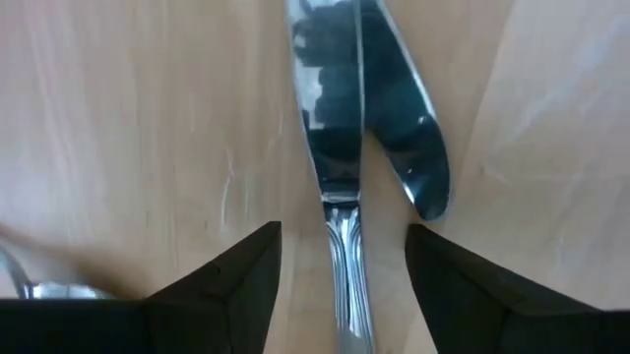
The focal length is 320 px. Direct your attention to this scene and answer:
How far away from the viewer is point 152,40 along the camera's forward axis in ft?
0.220

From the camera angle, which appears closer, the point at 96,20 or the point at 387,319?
the point at 96,20

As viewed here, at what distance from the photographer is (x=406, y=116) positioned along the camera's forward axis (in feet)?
0.222

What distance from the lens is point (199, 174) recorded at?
3.06 inches

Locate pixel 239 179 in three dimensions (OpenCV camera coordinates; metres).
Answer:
(-0.019, 0.000, 0.077)

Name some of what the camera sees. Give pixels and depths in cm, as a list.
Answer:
- table knife (339, 187): 7.5 cm

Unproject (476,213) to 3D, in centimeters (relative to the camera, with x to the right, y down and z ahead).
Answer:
(3.6, 0.8, 7.2)

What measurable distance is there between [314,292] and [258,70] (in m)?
0.059

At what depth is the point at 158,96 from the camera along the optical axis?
0.072 meters

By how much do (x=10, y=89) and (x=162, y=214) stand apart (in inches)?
1.82

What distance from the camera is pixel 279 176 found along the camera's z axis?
75 millimetres

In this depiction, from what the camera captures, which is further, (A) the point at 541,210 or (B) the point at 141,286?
(B) the point at 141,286

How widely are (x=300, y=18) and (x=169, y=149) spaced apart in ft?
0.141

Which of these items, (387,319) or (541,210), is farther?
(387,319)

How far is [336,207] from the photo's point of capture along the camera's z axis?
7.8cm

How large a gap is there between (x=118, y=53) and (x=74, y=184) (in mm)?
39

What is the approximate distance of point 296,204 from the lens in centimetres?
7.7

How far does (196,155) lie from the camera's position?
0.076m
